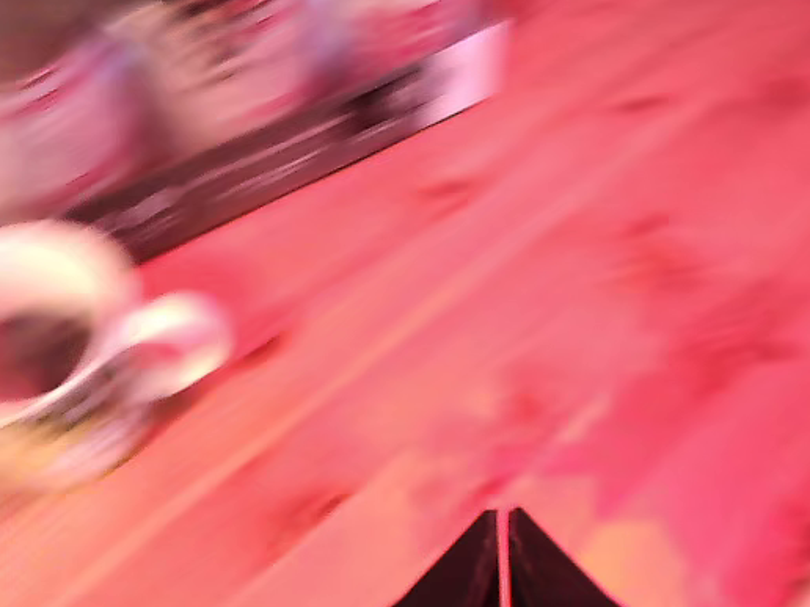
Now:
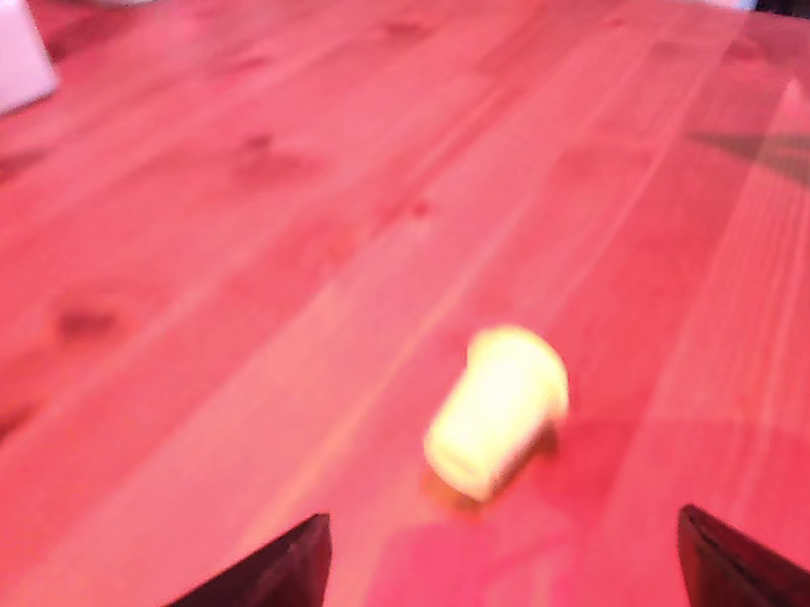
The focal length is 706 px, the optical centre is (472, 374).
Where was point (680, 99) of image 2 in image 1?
out of view
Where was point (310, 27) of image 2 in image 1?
[696, 59]
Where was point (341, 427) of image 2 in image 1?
[714, 571]
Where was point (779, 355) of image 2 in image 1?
out of view
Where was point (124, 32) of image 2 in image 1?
[528, 19]
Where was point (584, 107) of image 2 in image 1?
out of view
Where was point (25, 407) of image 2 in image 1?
[497, 477]
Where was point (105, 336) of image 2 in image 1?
[545, 423]
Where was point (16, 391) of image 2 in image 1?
[489, 460]
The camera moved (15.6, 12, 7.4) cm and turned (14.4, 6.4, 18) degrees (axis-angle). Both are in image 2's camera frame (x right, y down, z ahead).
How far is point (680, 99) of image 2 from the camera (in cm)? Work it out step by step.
Same point in image 1: out of view, so can't triangulate
Estimated depth ≈ 42.2 cm
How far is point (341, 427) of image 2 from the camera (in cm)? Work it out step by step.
Same point in image 1: (714, 571)
Lens distortion: small
Without the rotation = (714, 571) rotated by (-14.4, -6.4, -18) degrees = (727, 685)
Disparity in x = 727 - 341 = 386 px
Pixels from centre = 727 - 472 = 255 px
Depth = (focal length * move right - pixels from centre * move ahead) / disparity = (706 * 15.6 - 255 * 7.4) / 386 = (11013.6 - 1887) / 386 = 9126.6 / 386 = 23.6 cm
